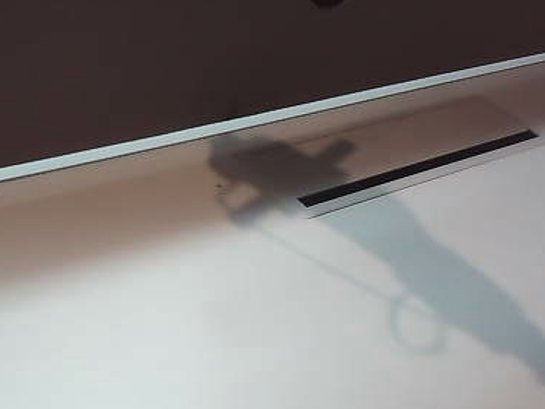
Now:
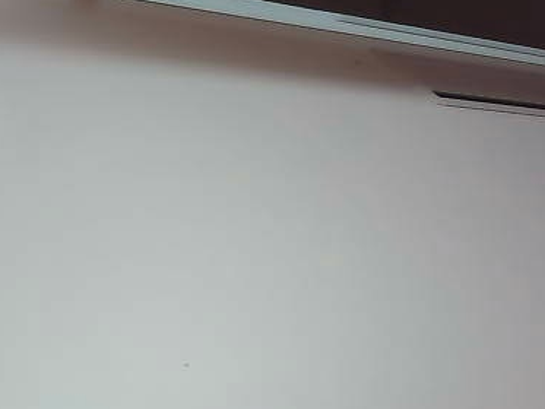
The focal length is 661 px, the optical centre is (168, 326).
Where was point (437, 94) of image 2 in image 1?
[303, 202]
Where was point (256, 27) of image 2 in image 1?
[108, 173]
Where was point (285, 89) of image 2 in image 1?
[145, 270]
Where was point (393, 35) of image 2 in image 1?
[253, 124]
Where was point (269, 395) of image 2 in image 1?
out of view
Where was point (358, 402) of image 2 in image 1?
out of view
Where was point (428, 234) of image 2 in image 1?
out of view
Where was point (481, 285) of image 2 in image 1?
out of view
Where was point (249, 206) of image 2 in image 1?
out of view
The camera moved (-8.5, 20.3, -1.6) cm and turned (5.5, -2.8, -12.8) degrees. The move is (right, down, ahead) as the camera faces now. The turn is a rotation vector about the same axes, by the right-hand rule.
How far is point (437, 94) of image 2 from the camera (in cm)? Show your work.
Same point in image 1: (303, 202)
Lens distortion: small
Corrected for the turn = (303, 202) rotated by (-5.5, 2.8, 12.8) degrees = (352, 302)
Shift in y = 302 - 94 = 208 px
Pixels from centre = 302 - 326 = -24 px
Depth = (focal length * move down - pixels from centre * move ahead) / shift = (661 * 20.3 - (-24) * (-1.6)) / 208 = (13418.3 - 38.4) / 208 = 13379.9 / 208 = 64.3 cm
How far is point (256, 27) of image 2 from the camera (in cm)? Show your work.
Same point in image 1: (108, 173)
Lens distortion: small
Corrected for the turn = (108, 173) rotated by (-5.5, 2.8, 12.8) degrees = (169, 233)
Shift in y = 233 - 27 = 206 px
Pixels from centre = 233 - 326 = -93 px
Depth = (focal length * move down - pixels from centre * move ahead) / shift = (661 * 20.3 - (-93) * (-1.6)) / 206 = (13418.3 - 148.8) / 206 = 13269.5 / 206 = 64.4 cm
